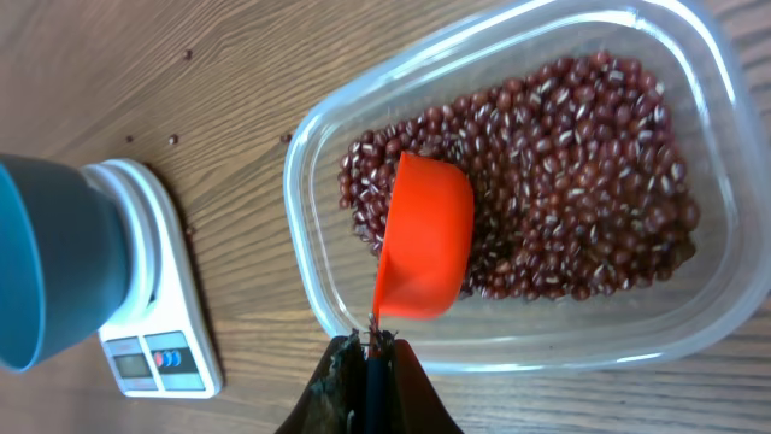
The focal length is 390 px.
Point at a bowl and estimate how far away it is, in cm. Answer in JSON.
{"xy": [635, 327], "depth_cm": 17.5}
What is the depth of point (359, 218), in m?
0.20
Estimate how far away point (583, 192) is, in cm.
15.0
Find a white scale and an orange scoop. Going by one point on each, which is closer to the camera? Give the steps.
White scale: at (153, 336), depth ≈ 34.1 cm
Orange scoop: at (427, 242), depth ≈ 12.9 cm
Depths: 12.9 < 34.1
Answer: orange scoop
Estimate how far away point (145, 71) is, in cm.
34.3
